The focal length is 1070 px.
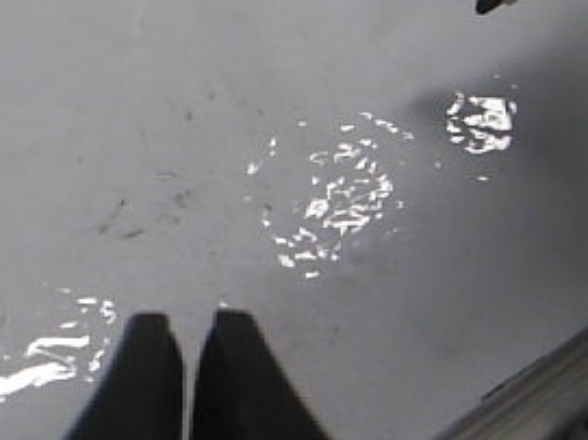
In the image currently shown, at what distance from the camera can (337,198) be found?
302 mm

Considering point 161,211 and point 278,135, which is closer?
point 161,211

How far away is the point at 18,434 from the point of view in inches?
9.63

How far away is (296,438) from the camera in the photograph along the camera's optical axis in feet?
0.29

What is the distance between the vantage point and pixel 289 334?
28.7 cm

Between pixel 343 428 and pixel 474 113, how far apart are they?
0.347 ft

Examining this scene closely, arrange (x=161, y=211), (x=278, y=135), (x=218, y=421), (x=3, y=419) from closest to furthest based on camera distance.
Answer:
(x=218, y=421) < (x=3, y=419) < (x=161, y=211) < (x=278, y=135)

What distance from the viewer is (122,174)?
267 mm

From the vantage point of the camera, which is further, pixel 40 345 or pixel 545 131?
pixel 545 131

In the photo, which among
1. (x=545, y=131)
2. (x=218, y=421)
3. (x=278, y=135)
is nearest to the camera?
(x=218, y=421)

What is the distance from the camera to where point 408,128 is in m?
0.32

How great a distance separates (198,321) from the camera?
0.896 ft

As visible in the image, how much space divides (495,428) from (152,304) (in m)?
0.11

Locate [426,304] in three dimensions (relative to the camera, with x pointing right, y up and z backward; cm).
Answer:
(3.7, -2.3, -31.3)

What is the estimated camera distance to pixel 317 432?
9.1cm

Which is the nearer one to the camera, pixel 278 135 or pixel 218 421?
pixel 218 421

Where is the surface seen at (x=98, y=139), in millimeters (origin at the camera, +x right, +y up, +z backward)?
(-49, 20, -264)

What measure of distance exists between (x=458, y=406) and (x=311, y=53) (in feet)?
0.35

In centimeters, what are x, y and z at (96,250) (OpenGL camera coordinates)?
(-4.8, -0.8, -26.0)

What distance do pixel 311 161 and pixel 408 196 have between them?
0.03 m

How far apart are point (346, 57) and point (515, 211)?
0.240 ft

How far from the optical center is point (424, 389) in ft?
1.01
